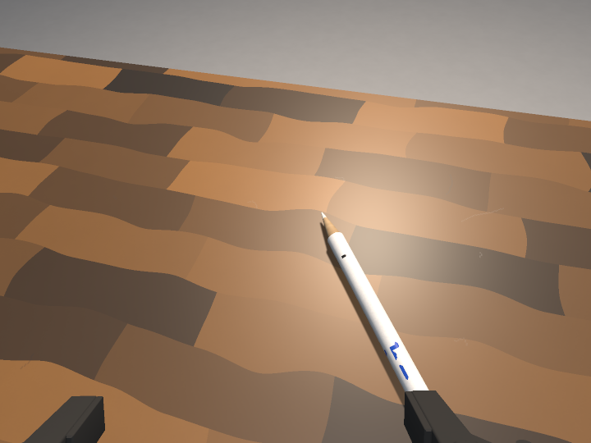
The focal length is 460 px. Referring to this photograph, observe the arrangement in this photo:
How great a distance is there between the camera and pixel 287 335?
219mm

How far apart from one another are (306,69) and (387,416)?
1.81 meters

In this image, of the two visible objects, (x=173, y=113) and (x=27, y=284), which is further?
(x=173, y=113)

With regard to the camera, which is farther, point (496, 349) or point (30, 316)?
point (30, 316)

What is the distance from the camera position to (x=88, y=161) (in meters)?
0.31

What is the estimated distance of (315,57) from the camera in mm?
1932

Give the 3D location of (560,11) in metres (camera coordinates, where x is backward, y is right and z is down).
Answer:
(-2.110, 1.207, -0.960)

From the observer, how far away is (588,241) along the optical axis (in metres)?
0.25

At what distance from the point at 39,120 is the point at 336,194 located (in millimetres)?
235

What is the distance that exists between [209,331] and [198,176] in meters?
0.11

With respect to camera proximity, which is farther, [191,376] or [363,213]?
[363,213]

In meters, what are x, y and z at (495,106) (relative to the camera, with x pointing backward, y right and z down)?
(-1.644, 0.710, -0.409)

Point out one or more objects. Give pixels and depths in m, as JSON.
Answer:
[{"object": "pen", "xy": [374, 311], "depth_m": 0.216}]

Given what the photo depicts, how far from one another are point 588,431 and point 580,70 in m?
1.97

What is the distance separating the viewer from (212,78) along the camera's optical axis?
378 millimetres

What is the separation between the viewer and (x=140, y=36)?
6.980ft

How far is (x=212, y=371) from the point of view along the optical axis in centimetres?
20.9

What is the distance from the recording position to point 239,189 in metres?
0.29
